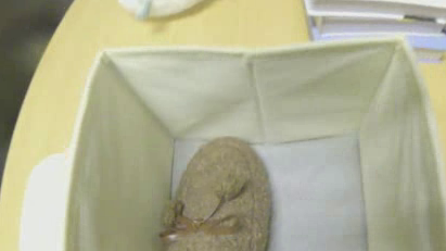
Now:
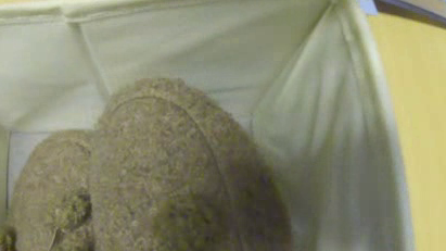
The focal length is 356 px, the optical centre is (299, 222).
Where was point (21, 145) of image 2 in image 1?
[183, 148]
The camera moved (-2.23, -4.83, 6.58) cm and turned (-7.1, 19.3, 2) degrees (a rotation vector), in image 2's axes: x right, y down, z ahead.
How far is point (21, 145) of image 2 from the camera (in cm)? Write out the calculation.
Match in image 1: (183, 148)
Lens distortion: too large to triangulate
Estimated depth ≈ 18.3 cm
